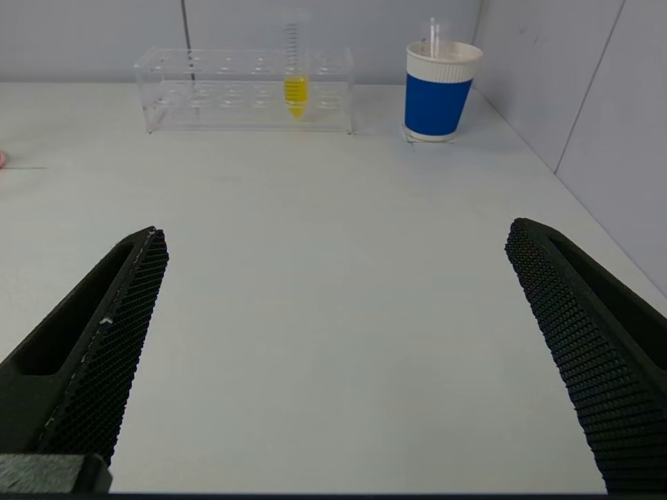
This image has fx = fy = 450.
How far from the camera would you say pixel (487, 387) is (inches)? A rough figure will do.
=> approximately 10 in
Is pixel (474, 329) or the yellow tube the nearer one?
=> pixel (474, 329)
